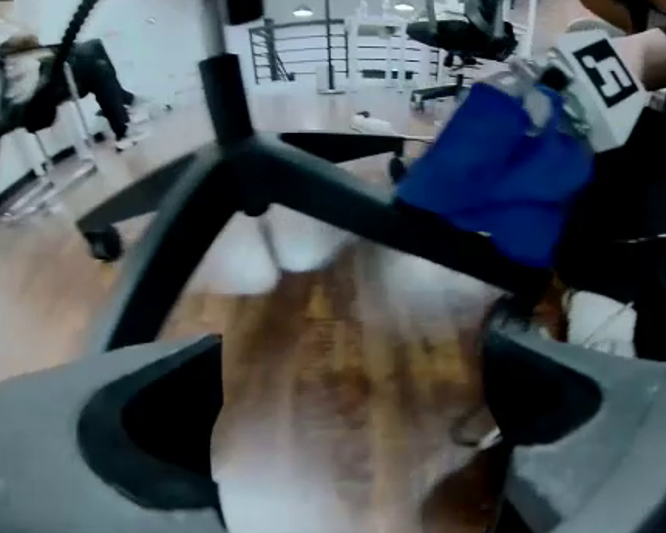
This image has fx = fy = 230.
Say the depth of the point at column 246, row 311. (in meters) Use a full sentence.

The point at column 246, row 311 lies at roughly 0.272 m from the camera.

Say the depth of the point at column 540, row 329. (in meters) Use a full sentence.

The point at column 540, row 329 lies at roughly 0.206 m from the camera.

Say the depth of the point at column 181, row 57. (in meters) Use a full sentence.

The point at column 181, row 57 lies at roughly 1.549 m from the camera.

